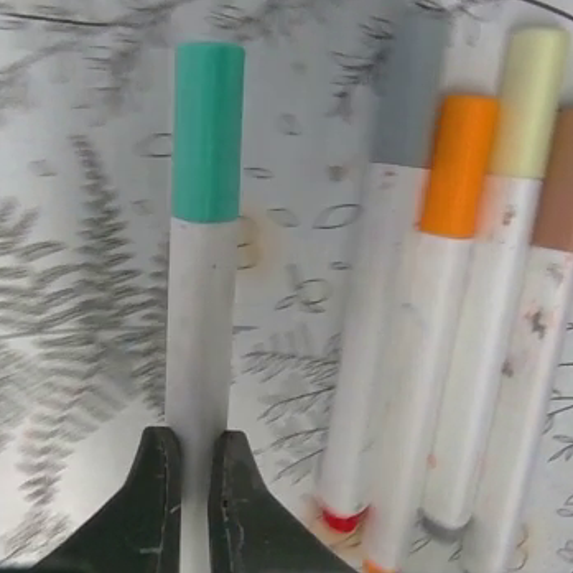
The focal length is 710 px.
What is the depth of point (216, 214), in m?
0.126
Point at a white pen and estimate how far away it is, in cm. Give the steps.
Location: (534, 61)
Opposite edges: (448, 527), (540, 29)
Size in pixels = sqrt((540 - 448)^2 + (527 - 29)^2) = 506 px
Actual size: about 11.6 cm
Depth = focal length * actual size / size in pixels = 710 * 11.6 / 506 = 16.3 cm
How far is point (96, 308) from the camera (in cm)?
18.2
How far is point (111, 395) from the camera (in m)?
0.189
